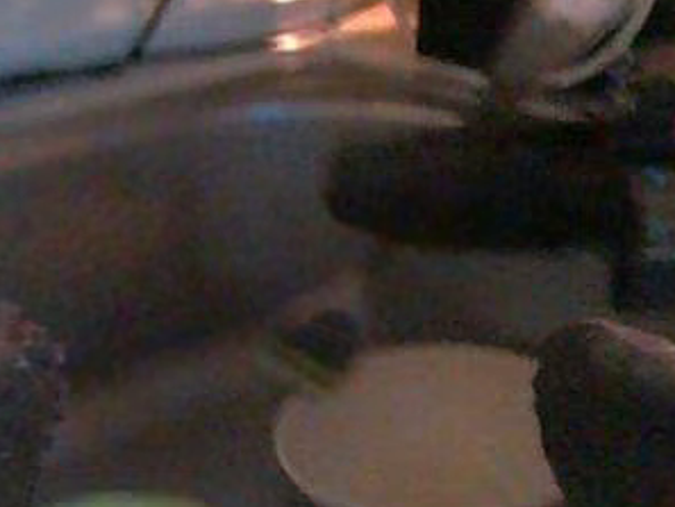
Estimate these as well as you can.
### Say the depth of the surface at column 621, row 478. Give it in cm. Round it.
9 centimetres.

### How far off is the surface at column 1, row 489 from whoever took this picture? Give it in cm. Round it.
8 centimetres.

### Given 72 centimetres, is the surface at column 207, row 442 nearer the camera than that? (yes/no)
Yes.

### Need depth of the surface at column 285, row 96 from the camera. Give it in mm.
555 millimetres.

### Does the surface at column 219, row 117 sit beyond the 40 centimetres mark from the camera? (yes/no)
Yes.

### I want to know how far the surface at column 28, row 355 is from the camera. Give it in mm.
88 millimetres.

